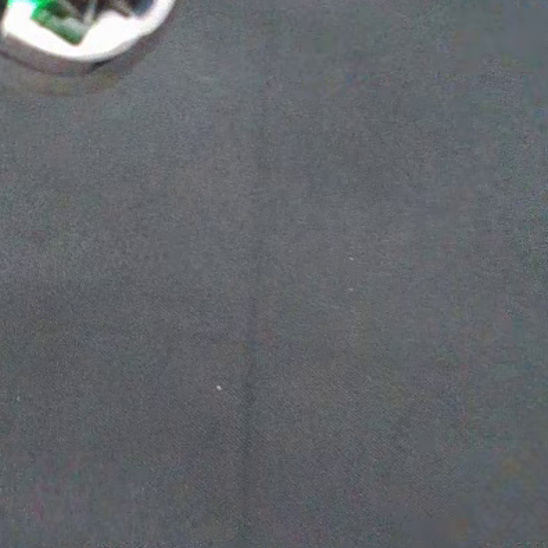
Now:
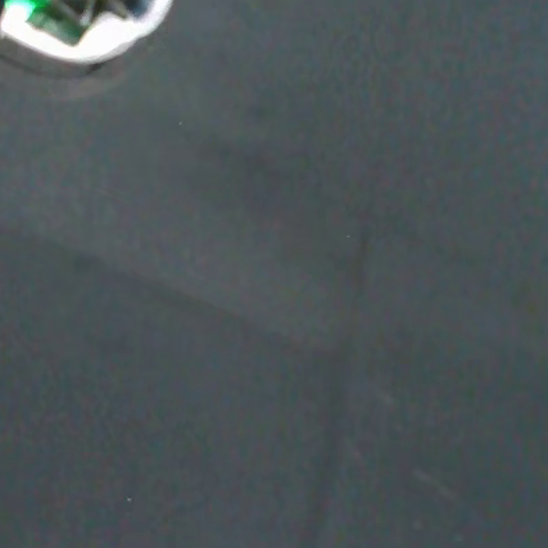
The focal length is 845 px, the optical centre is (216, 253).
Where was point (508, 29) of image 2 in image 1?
[440, 20]
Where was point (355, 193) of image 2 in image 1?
[228, 323]
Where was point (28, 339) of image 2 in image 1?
out of view
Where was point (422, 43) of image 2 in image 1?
[305, 76]
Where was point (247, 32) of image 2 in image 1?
[20, 138]
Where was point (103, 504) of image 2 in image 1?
out of view
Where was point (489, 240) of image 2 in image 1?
[472, 334]
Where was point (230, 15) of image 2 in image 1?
out of view
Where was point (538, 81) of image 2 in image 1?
[505, 75]
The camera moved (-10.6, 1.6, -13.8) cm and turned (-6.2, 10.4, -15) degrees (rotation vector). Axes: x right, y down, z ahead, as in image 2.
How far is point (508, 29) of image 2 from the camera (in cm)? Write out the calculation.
Match in image 1: (440, 20)
Lens distortion: small
With the camera's turn undone = (440, 20) rotated by (6.2, -10.4, 15) degrees = (351, -23)
Shift in x = 351 - 508 = -157 px
Pixels from centre = 351 - 216 = 135 px
Depth = (focal length × move right - pixels from centre × move ahead) / shift = (845 × (-10.6) - 135 × (-13.8)) / (-157) = (-8957 - (-1863)) / (-157) = -7094 / (-157) = 45.2 cm
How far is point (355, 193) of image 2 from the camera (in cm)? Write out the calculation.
Match in image 1: (228, 323)
Lens distortion: small
With the camera's turn undone = (228, 323) rotated by (6.2, -10.4, 15) degrees = (68, 213)
Shift in x = 68 - 355 = -287 px
Pixels from centre = 68 - 216 = -148 px
Depth = (focal length × move right - pixels from centre × move ahead) / shift = (845 × (-10.6) - (-148) × (-13.8)) / (-287) = (-8957 - 2042.4) / (-287) = -10999.4 / (-287) = 38.3 cm
